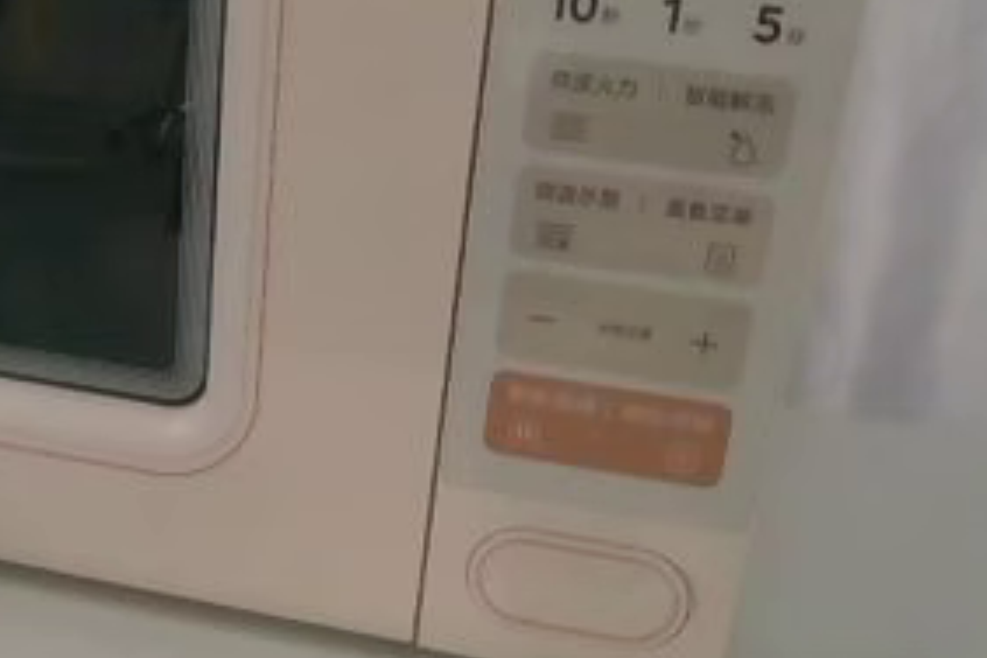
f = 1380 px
- Please estimate the real-world length of the button near column 565, row 586, taking its longest visible dimension. (Unit: centimeters) Roughly is fine.
- 6 centimetres
- Depth of the button near column 565, row 586 from the viewer? (Unit: centimeters) Roughly is fine.
- 36 centimetres
